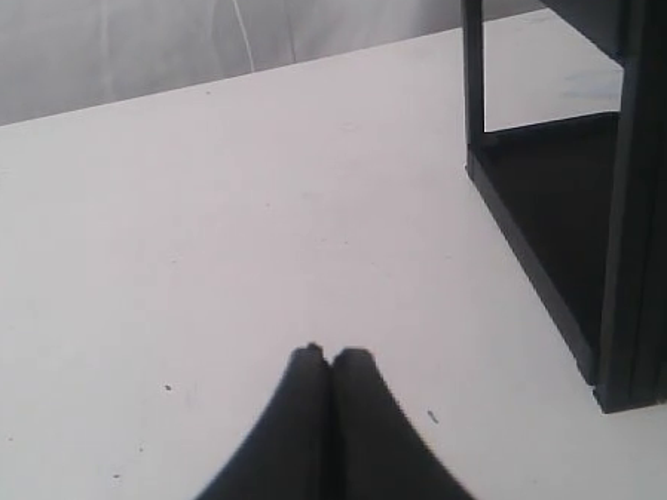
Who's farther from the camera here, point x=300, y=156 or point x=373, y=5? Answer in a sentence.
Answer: I think point x=373, y=5.
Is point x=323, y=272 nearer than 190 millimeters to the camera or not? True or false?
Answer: false
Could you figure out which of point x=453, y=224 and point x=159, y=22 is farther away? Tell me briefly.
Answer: Point x=159, y=22.
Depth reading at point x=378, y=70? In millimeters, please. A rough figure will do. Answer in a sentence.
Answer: It's roughly 744 millimeters from the lens.
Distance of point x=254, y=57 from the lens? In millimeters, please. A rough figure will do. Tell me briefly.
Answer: Roughly 851 millimeters from the viewpoint.
